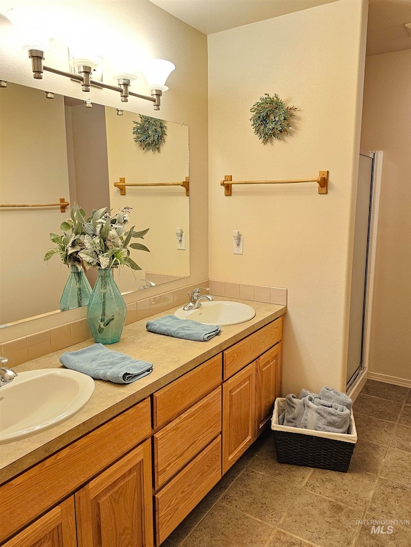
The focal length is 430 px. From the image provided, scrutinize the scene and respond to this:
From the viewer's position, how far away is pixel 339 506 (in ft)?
6.57

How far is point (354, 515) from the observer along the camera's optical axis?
1.95 meters

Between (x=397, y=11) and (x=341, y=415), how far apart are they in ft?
7.19

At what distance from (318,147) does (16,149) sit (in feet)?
5.12

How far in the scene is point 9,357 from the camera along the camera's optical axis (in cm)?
165

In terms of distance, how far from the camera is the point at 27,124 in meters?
1.67

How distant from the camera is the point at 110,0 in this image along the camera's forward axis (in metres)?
1.96

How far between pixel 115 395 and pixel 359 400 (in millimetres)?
2194

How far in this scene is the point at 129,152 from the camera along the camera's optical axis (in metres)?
2.18

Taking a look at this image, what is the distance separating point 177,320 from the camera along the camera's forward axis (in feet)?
7.23

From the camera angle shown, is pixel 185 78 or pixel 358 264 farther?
pixel 358 264

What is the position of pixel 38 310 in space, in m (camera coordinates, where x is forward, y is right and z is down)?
(1.78, -0.70, 0.15)

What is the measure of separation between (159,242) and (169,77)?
2.98 feet

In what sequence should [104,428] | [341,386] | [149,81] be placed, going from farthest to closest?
[341,386] > [149,81] > [104,428]

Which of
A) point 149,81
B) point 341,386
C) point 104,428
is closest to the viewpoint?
point 104,428

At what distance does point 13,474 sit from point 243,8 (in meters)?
2.37

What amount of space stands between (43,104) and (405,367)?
299 cm

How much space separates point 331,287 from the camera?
8.05 feet

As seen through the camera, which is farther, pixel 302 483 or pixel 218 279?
pixel 218 279

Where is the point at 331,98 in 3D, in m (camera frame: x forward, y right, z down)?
(2.31, 0.68, -0.95)

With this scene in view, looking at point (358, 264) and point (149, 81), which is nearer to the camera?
point (149, 81)

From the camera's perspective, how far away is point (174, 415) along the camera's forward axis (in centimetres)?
169

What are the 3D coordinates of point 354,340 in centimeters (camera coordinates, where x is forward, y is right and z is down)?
(304, 105, 48)
